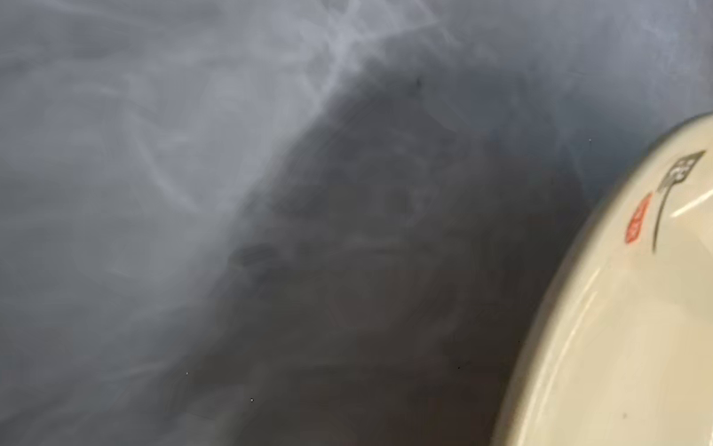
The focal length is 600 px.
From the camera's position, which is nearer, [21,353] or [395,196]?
[21,353]

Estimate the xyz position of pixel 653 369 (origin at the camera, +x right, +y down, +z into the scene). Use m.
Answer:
(0.073, 0.034, 0.133)

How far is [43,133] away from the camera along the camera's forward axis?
0.10m

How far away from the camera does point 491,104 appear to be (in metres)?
0.13

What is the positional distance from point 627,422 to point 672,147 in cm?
7.0

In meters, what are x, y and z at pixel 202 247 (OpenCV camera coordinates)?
(-0.024, 0.004, 0.107)

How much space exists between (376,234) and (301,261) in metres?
0.02

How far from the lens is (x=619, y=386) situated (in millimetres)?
129

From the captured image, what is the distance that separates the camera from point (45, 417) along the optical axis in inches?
3.85

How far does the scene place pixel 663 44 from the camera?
0.16 metres

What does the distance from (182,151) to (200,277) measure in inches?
0.76

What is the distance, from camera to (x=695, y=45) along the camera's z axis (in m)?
0.17

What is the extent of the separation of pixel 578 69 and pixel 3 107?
0.12m

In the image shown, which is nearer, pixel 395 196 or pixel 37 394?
pixel 37 394

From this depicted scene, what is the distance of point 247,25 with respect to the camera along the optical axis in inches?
4.29

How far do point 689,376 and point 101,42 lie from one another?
144 mm

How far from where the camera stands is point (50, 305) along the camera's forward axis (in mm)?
98

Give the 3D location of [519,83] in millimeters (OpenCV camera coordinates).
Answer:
(39, -31, 137)

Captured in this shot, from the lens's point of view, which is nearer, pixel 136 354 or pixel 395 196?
pixel 136 354

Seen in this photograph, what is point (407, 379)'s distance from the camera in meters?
0.13

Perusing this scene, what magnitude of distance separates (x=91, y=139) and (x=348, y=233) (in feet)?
0.14
